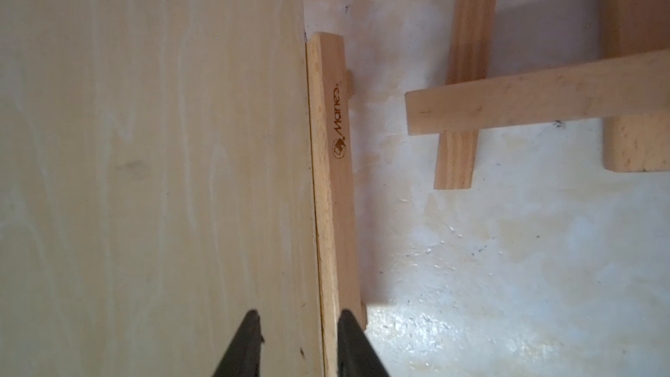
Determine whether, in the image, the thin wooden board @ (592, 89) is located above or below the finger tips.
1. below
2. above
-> 2.
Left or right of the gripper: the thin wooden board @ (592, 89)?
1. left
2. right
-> 2.
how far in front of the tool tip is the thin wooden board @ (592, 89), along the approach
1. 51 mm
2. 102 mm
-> 1.
